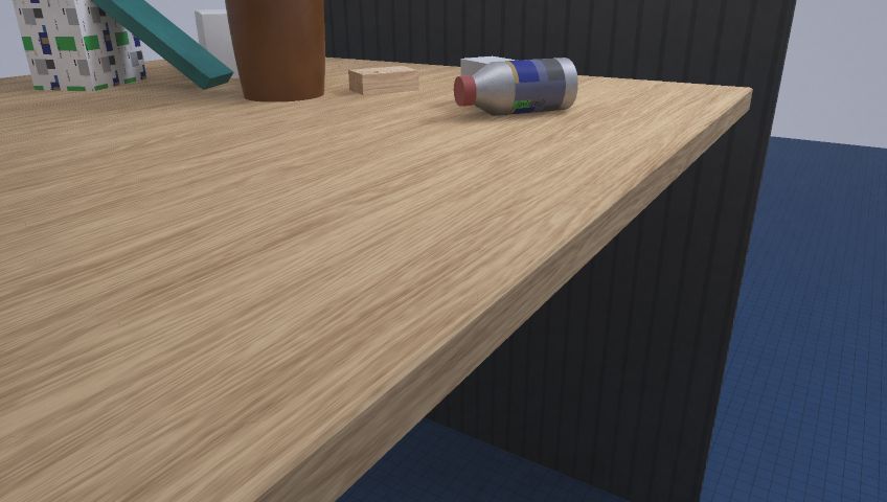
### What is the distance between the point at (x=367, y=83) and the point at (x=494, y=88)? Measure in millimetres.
218

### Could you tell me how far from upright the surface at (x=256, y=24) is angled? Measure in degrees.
2

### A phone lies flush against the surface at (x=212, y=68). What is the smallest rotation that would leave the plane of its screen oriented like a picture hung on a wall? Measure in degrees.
51

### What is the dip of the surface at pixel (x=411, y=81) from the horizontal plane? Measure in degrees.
90

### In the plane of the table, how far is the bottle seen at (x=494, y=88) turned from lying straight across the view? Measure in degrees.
21

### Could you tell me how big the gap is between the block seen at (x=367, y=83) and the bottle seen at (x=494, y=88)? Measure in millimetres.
162

